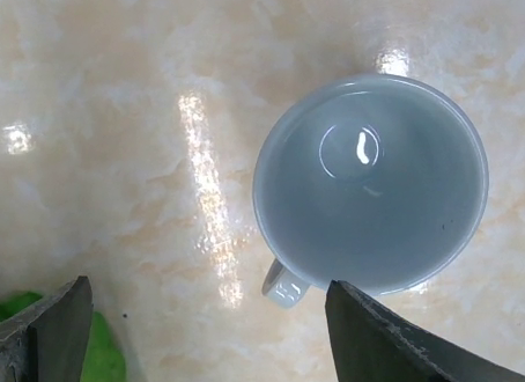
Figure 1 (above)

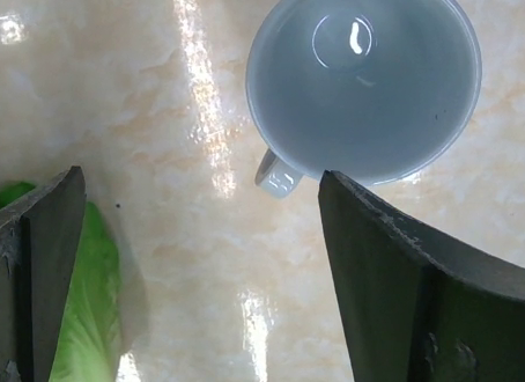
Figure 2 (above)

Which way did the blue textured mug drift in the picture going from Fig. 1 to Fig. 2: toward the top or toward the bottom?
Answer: toward the top
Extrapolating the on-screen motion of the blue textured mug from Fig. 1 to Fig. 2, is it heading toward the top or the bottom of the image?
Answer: the top
